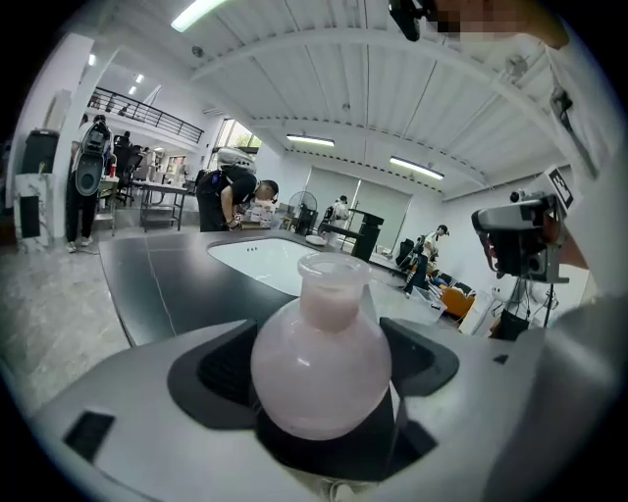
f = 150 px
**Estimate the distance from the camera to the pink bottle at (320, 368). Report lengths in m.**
0.08 m

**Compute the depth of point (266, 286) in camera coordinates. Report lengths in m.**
0.23 m

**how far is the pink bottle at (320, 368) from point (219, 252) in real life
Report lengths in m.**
0.37 m

